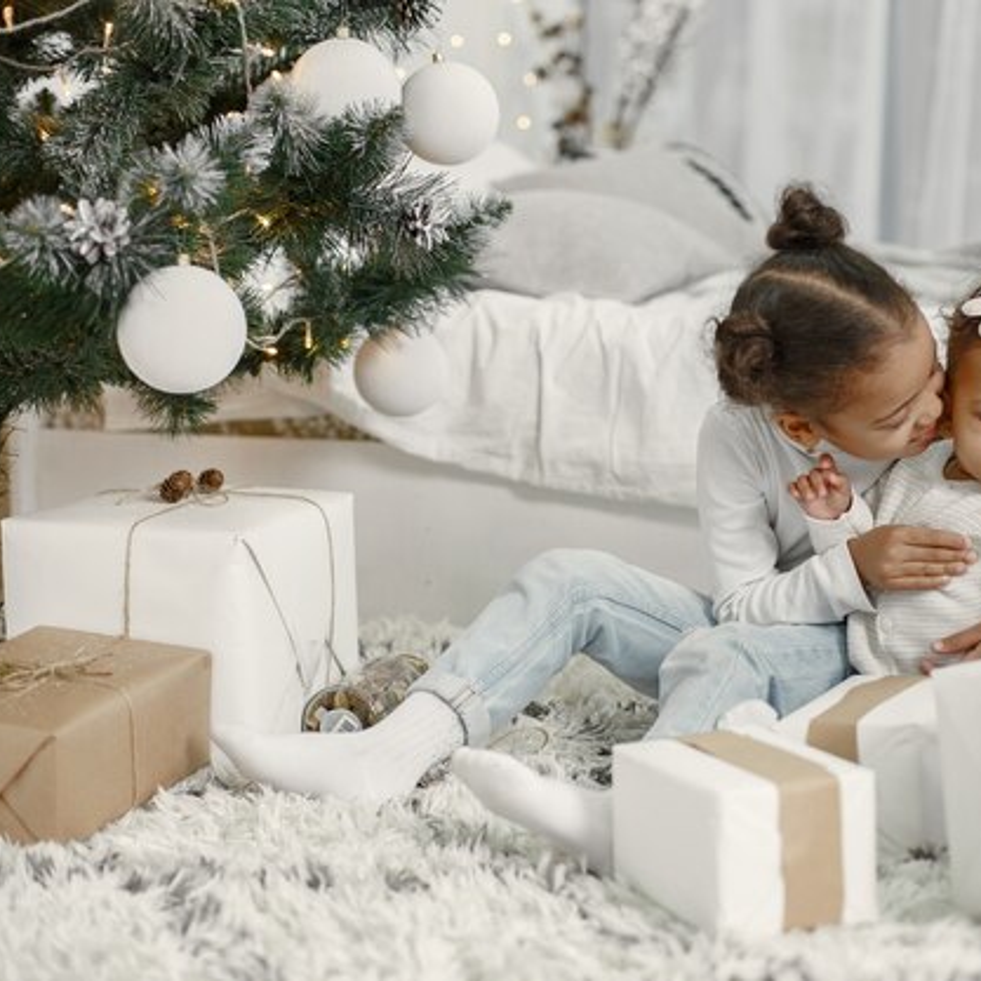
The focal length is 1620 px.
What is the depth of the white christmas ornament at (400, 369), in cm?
160.0
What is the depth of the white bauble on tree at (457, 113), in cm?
146.6
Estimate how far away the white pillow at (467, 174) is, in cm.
280.8
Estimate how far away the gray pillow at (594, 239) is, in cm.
204.7
